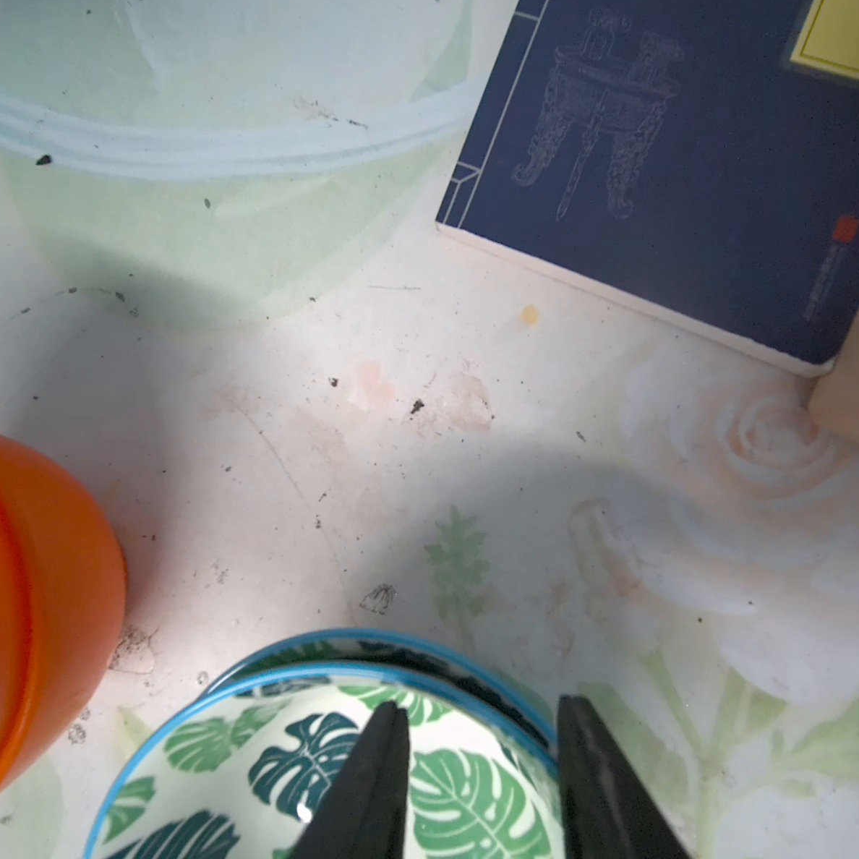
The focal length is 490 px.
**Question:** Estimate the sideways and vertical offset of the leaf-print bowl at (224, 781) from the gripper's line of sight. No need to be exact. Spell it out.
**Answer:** Left: sixty-eight millimetres; down: forty-nine millimetres.

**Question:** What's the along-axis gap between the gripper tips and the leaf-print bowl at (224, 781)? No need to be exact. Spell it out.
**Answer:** Seventeen millimetres.

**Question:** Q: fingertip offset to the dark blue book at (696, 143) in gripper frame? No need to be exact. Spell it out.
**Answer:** Right: seventy millimetres; up: ninety-eight millimetres; forward: one hundred sixteen millimetres.

